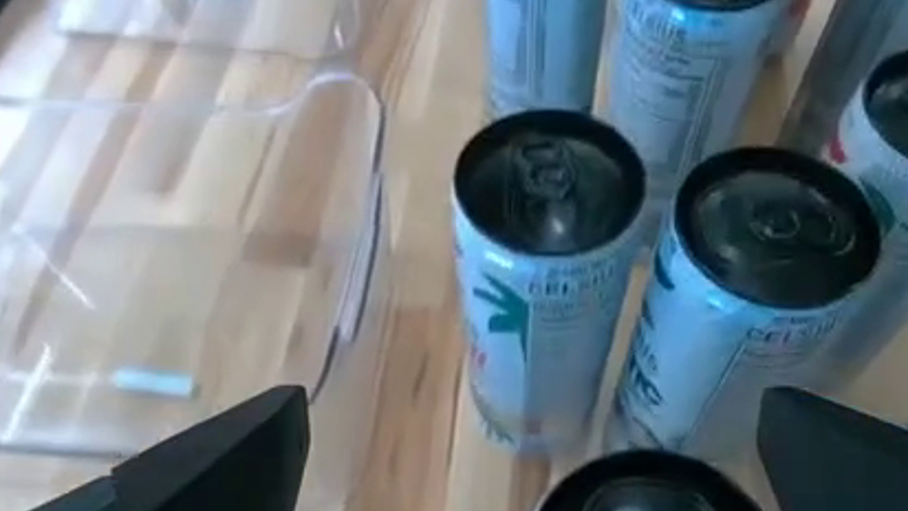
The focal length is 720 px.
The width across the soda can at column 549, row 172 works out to 4.9cm.
